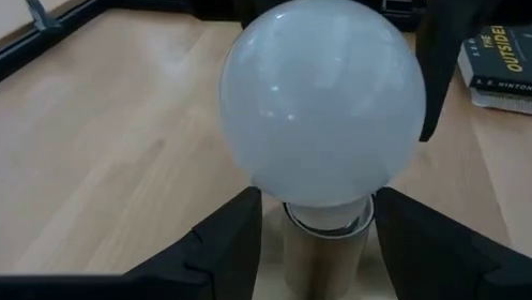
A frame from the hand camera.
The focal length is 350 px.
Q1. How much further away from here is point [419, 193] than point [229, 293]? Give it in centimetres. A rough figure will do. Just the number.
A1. 18

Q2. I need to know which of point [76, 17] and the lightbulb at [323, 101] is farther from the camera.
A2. point [76, 17]

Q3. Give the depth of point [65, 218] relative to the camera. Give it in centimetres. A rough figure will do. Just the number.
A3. 25

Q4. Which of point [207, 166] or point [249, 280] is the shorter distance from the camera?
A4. point [249, 280]

